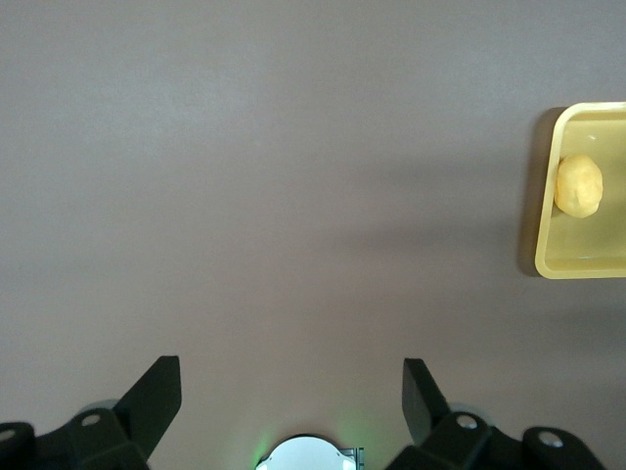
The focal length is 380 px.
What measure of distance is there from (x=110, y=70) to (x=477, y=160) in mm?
540

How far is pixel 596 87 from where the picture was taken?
1.759ft

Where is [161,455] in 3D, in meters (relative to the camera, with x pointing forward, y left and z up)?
(0.686, 0.281, -0.395)

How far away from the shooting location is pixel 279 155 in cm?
55.5

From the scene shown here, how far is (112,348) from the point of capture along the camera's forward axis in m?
0.630

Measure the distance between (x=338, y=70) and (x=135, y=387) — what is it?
50.1 cm

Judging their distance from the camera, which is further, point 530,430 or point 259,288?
point 259,288

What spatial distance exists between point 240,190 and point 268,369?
30.5 centimetres

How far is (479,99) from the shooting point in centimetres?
53.8

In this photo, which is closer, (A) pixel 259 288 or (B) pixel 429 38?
(B) pixel 429 38

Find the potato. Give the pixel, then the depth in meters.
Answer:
[577,185], 0.536 meters

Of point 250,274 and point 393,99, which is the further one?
point 250,274

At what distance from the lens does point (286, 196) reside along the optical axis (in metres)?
0.570

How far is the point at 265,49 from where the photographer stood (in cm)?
51.8

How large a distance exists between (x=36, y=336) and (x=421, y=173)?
67.3 centimetres

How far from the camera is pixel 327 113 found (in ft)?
1.775

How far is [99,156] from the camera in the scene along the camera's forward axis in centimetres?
55.0

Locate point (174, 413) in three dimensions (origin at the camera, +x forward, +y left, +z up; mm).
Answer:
(144, 54, -67)
